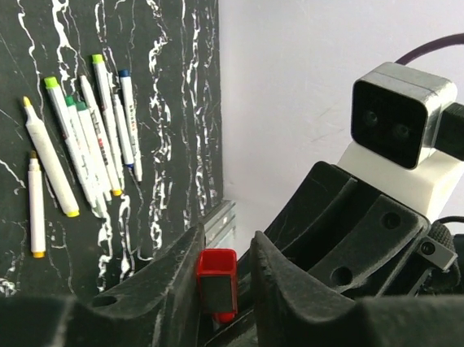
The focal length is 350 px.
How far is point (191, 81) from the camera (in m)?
0.56
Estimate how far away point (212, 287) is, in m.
0.11
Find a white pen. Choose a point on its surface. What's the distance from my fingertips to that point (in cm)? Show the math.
Where the fingertips would meet: at (225, 235), depth ≈ 14.9 cm
White pen: at (86, 90), depth ≈ 33.0 cm
Forward = object depth − fingertip depth = 33.0 − 14.9 = 18.1 cm
Right of the fingertips ≈ -13.3 cm
Down from the fingertips ≈ -11.4 cm
Distance = √(forward² + right² + down²) = √(18.1² + (-13.3)² + (-11.4)²) = 25.2 cm
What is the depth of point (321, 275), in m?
0.15
